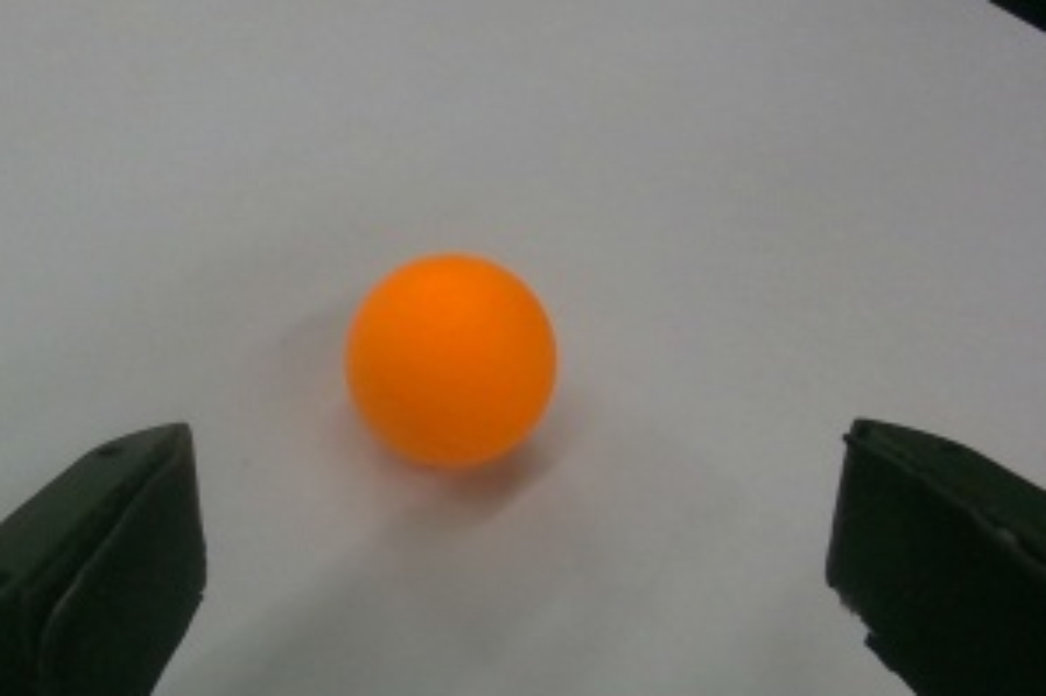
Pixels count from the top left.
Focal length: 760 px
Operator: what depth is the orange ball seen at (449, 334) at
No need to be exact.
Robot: 13cm
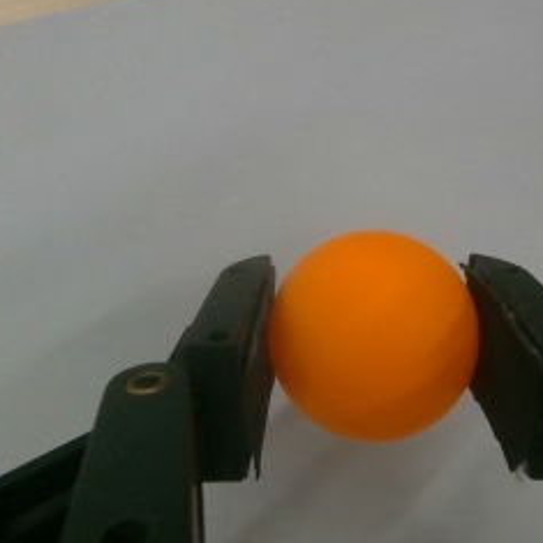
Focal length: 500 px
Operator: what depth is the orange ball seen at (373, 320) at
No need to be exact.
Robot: 7cm
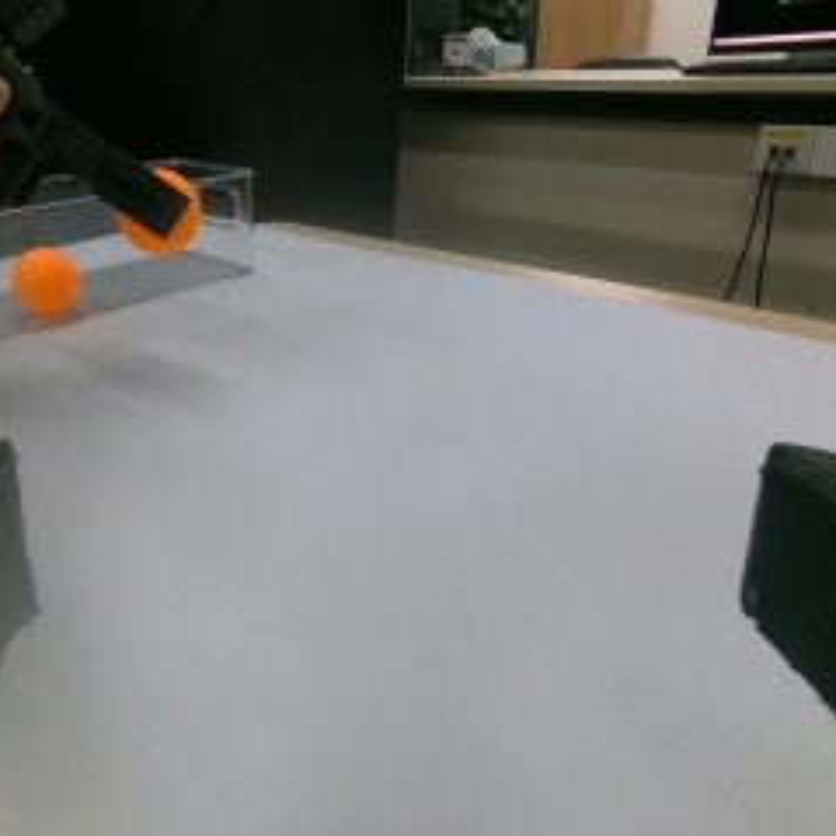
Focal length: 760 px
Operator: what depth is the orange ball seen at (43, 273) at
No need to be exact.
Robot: 44cm
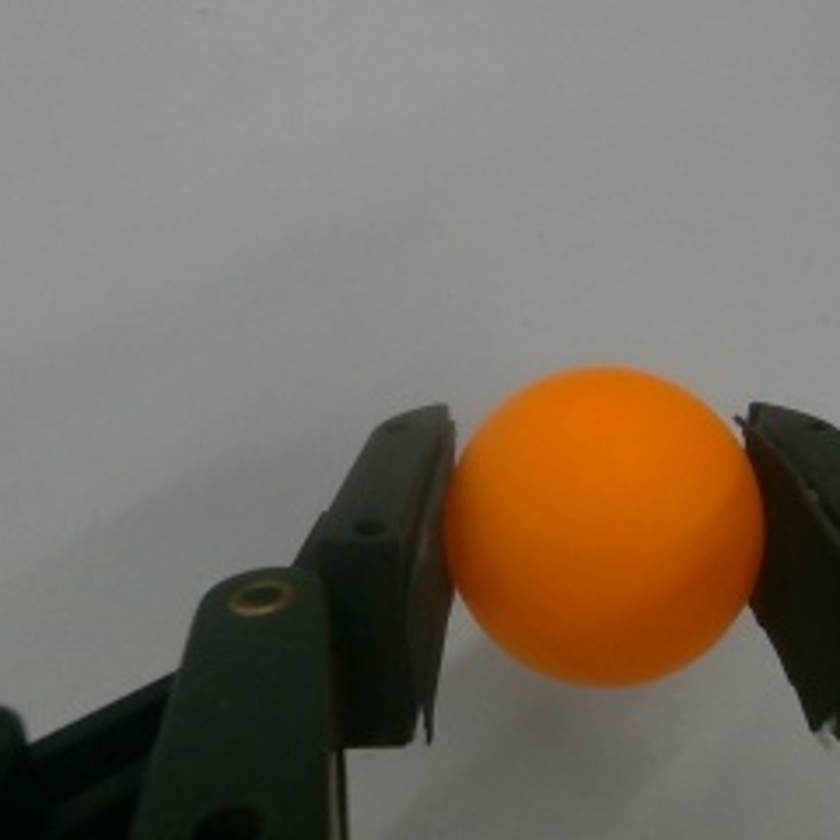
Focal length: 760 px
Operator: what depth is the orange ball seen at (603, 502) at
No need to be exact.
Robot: 7cm
